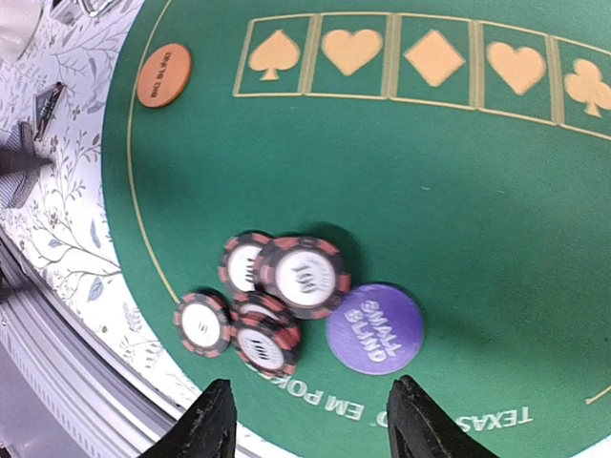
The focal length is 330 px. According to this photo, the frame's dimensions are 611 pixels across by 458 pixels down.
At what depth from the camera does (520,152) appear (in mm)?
131

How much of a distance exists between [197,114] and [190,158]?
0.093ft

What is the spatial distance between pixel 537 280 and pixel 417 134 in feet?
0.305

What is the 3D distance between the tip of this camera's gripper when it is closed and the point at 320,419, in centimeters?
8.9

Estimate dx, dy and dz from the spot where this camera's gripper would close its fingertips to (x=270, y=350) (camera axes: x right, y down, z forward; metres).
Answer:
(-0.019, 0.009, 0.061)

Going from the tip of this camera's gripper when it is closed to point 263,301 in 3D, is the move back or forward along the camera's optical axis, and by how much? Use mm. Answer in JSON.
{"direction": "forward", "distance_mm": 59}

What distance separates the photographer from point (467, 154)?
14.0cm

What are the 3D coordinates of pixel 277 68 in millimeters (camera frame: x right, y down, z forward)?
(-17, -91, 171)

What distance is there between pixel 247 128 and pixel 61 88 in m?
0.246

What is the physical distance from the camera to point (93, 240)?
223 millimetres

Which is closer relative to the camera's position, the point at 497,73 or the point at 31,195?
the point at 497,73

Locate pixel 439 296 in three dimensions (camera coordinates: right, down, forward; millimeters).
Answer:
(63, 33, 144)

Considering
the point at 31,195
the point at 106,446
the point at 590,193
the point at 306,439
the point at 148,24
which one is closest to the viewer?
the point at 590,193

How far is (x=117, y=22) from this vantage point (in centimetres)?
22.5

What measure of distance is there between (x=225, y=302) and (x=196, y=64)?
154 mm

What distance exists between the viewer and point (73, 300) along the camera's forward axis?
0.234 metres

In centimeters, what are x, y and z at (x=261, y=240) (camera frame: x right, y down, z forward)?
(-2.4, 0.7, 16.9)

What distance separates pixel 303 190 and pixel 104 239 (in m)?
0.165

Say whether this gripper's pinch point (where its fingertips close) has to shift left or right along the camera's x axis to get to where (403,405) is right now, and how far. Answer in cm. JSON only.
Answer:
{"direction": "right", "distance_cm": 2.6}

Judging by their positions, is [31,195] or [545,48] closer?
[545,48]

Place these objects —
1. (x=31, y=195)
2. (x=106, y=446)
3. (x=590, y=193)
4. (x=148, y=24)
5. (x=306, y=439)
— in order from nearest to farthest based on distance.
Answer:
(x=590, y=193)
(x=306, y=439)
(x=148, y=24)
(x=106, y=446)
(x=31, y=195)

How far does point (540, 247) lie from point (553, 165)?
1.61 inches

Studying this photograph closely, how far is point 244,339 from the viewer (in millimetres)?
159

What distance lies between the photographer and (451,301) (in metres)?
0.142

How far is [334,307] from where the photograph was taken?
148 millimetres

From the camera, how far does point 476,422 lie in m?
0.135

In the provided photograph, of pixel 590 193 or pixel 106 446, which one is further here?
pixel 106 446
